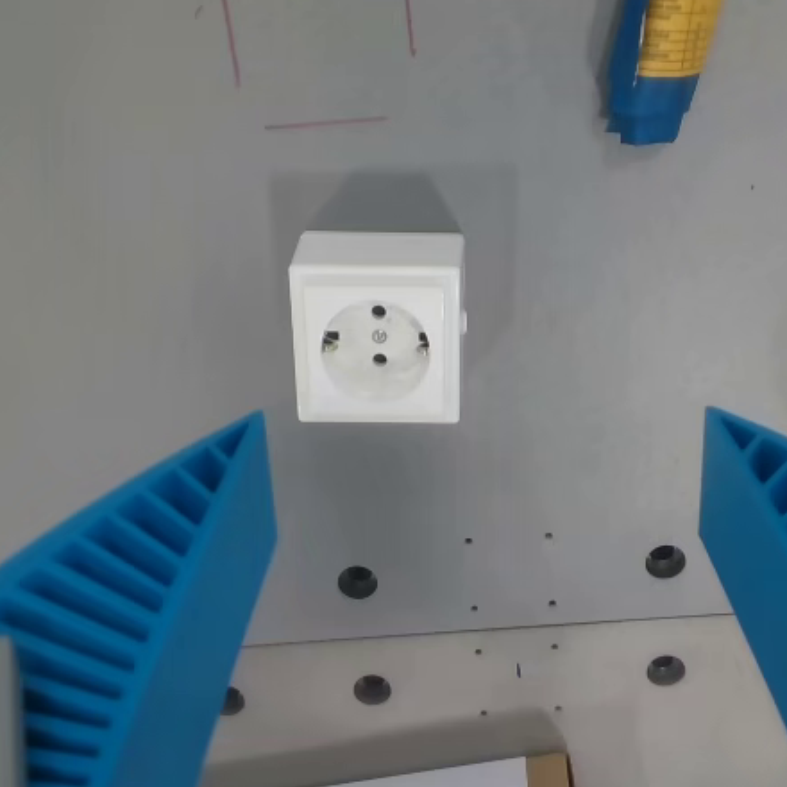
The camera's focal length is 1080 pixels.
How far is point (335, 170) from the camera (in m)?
0.42
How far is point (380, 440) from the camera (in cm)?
46.6
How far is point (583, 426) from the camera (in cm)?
46.4
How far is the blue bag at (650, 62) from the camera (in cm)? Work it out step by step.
Physical span ≈ 3.3 cm
Edges: (608, 54), (699, 73)
Apparent span = √((699 - 608)² + (73 - 54)²) = 93 px
Depth = focal length × physical span / apparent span = 1080 × 3.3 / 93 = 38.3 cm
